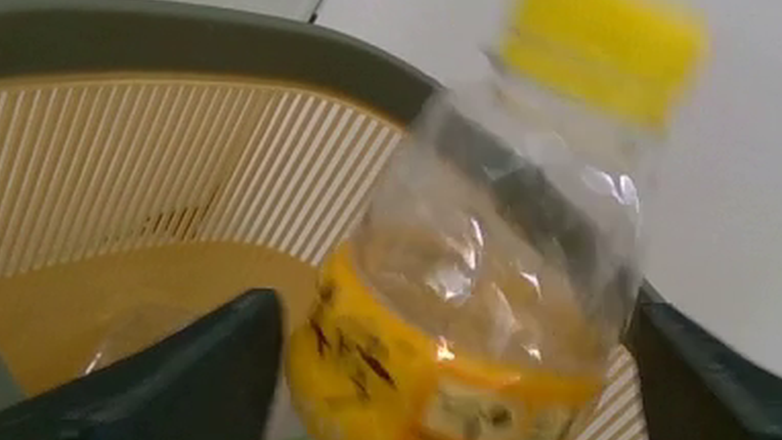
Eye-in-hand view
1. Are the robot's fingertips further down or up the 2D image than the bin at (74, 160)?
Down.
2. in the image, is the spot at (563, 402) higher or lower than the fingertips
Lower.
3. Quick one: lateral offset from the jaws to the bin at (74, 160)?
Left by 5.3 in.
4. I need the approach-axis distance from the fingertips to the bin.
Approx. 4.2 in.
